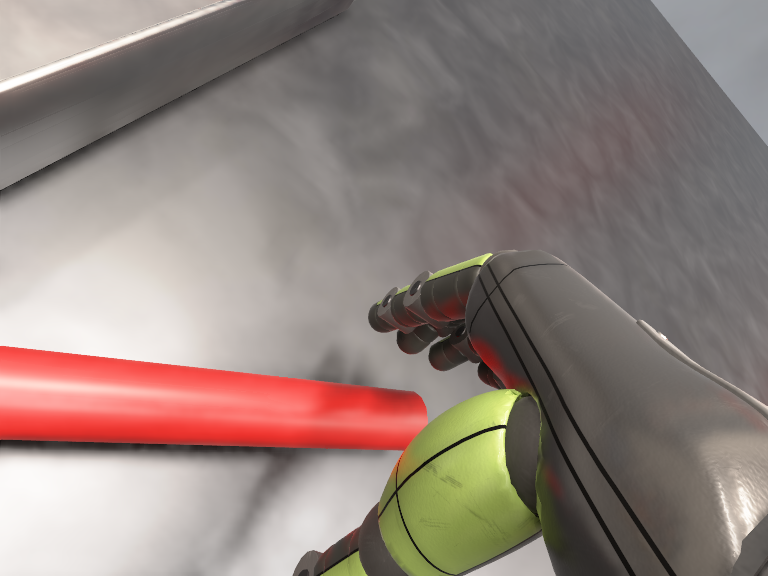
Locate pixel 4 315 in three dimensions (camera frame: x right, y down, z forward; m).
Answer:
(-0.132, 0.010, 0.176)

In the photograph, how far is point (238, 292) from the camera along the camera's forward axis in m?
0.233

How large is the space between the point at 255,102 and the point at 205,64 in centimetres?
4.4

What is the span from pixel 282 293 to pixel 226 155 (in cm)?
7.9

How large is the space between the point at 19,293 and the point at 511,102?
1.451 feet

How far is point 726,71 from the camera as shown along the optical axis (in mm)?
1478

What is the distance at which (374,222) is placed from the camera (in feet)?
1.007

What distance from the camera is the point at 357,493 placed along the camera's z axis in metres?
0.228

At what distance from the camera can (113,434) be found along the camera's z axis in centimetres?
16.3

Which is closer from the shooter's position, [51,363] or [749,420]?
[749,420]

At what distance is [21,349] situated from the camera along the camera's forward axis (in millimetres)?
156

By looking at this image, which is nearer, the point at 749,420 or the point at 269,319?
the point at 749,420

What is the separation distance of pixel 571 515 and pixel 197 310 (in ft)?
0.593

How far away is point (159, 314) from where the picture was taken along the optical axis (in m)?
0.208

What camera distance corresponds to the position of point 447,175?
14.77 inches

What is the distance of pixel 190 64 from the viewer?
233 mm

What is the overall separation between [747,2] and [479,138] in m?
1.429

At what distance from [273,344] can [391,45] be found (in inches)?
11.13

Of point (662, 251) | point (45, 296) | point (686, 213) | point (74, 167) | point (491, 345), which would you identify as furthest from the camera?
point (686, 213)

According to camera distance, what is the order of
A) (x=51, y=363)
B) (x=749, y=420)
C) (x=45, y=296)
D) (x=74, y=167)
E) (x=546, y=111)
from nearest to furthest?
(x=749, y=420) → (x=51, y=363) → (x=45, y=296) → (x=74, y=167) → (x=546, y=111)

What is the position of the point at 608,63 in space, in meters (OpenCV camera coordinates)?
(0.333, -0.333, 0.751)

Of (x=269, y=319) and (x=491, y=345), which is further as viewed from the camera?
(x=269, y=319)

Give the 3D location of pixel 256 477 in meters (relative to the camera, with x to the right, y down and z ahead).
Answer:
(-0.051, 0.076, 0.204)
